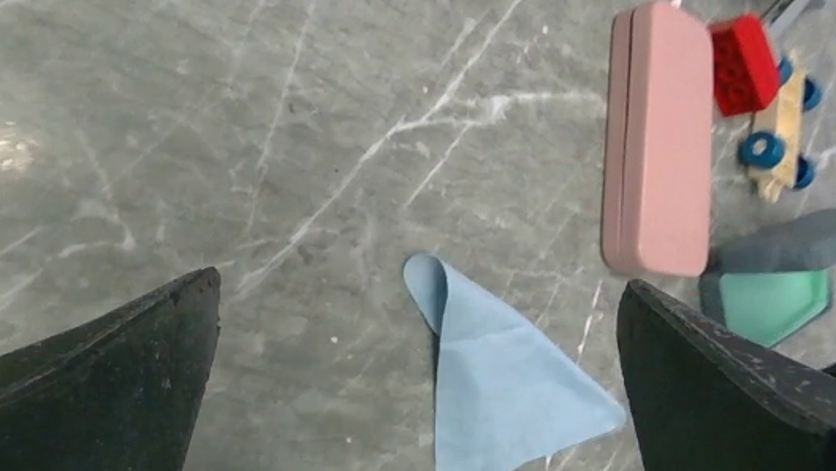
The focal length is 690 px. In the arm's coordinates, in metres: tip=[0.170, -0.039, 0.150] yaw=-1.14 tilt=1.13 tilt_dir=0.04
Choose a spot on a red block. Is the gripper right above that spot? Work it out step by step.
Red block: at (741, 53)
Spot straight below the gripper: (194, 282)
Offset right in the image ≈ 0.344 m
Offset up in the image ≈ 0.157 m
Image right, in the arm's axes = (cos(yaw), sin(yaw)) = (cos(-1.14), sin(-1.14)) = (0.418, -0.909)
Image up, in the arm's axes = (-sin(yaw), cos(yaw)) = (0.909, 0.418)
Move = offset right · image right + offset up · image up = 0.344 · (0.418, -0.909) + 0.157 · (0.909, 0.418) = (0.287, -0.247) m
Target = tip + move = (0.170, -0.039) + (0.287, -0.247) = (0.457, -0.286) m
Length of the move = √(0.287² + (-0.247)²) = 0.379 m
Lined up (within 0.02 m)? 0.379 ≥ 0.02, so no
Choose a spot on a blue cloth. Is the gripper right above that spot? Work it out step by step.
Blue cloth: at (523, 405)
Spot straight below the gripper: (194, 282)
Offset right in the image ≈ 0.173 m
Offset up in the image ≈ -0.062 m
Image right, in the arm's axes = (cos(yaw), sin(yaw)) = (cos(-1.14), sin(-1.14)) = (0.418, -0.909)
Image up, in the arm's axes = (-sin(yaw), cos(yaw)) = (0.909, 0.418)
Move = offset right · image right + offset up · image up = 0.173 · (0.418, -0.909) + (-0.062) · (0.909, 0.418) = (0.016, -0.183) m
Target = tip + move = (0.170, -0.039) + (0.016, -0.183) = (0.186, -0.222) m
Length of the move = √(0.016² + (-0.183)²) = 0.184 m
Lined up (within 0.02 m)? 0.184 ≥ 0.02, so no
